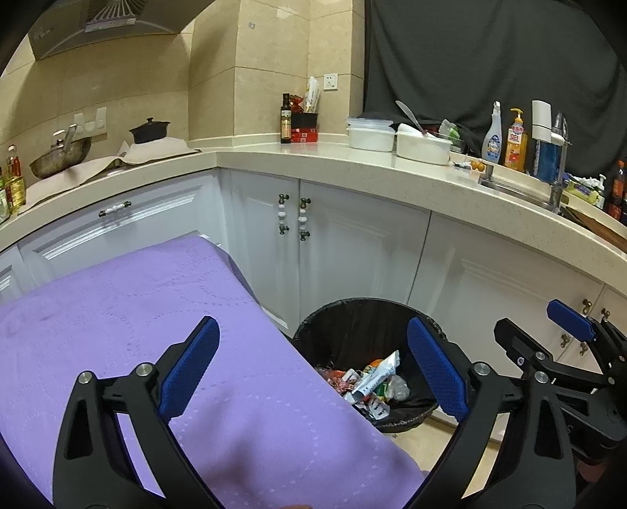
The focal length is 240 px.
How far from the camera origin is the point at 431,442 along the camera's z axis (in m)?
0.519

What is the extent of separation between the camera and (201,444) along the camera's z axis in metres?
0.122

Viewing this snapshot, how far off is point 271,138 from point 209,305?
3.152 ft

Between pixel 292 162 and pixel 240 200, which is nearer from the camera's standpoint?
pixel 292 162

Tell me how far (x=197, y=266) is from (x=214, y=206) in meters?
0.605

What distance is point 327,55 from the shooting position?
0.915 m

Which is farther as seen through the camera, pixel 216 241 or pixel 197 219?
pixel 216 241

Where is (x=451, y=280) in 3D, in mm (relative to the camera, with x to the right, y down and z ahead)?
(285, 58, 445)

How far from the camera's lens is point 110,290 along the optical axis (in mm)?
262

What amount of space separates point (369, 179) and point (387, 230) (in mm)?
119

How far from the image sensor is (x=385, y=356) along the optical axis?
0.471 meters

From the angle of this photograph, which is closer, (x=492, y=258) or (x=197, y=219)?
(x=492, y=258)

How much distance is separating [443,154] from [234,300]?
0.651 metres

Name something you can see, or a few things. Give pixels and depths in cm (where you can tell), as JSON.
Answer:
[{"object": "black liner", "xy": [353, 317], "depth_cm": 47.1}, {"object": "purple-covered table", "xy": [137, 313], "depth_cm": 23.3}, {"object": "black pot", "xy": [149, 131], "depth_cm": 73.3}, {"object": "wok", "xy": [59, 155]}]

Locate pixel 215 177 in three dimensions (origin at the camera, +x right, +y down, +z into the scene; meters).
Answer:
(-0.372, -0.281, 0.824)

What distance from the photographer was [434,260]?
459mm

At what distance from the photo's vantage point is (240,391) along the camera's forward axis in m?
0.171

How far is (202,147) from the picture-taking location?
1.039 meters
